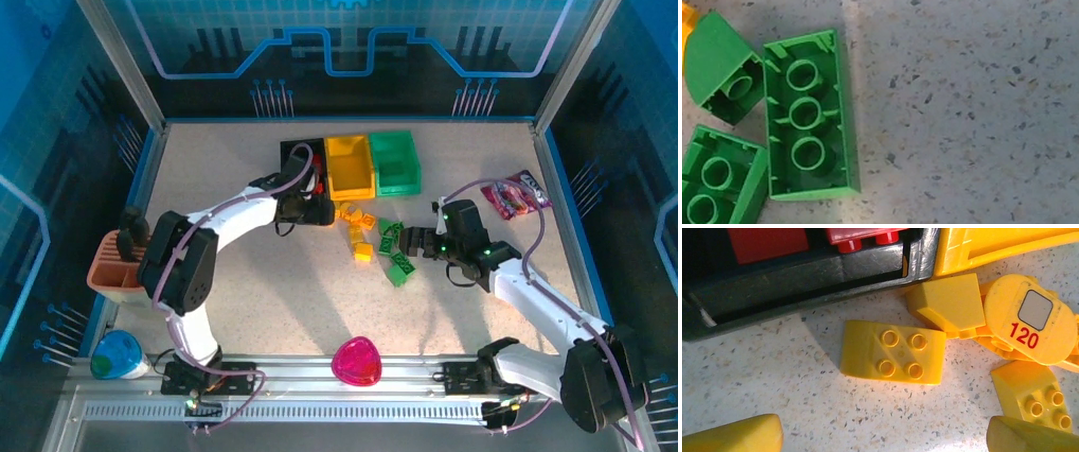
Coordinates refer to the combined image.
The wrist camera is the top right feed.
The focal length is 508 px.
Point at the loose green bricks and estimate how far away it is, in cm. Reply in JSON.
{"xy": [809, 114], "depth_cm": 20.7}
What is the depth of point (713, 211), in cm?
21.1
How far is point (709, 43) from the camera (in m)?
0.206
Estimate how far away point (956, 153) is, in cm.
19.6
